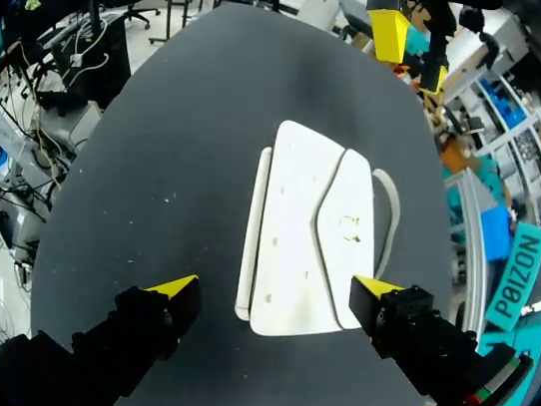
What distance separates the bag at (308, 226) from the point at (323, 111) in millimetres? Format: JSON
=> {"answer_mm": 229}
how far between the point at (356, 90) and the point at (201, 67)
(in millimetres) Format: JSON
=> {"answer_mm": 320}
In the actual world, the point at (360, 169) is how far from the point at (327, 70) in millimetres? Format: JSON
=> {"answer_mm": 285}
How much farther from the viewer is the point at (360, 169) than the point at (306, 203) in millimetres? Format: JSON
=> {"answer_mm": 44}
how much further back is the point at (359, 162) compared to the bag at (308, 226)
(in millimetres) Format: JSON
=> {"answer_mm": 53}
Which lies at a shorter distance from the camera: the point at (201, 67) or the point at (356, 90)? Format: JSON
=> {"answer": "point at (201, 67)"}
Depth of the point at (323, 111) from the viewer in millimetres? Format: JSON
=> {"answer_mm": 320}
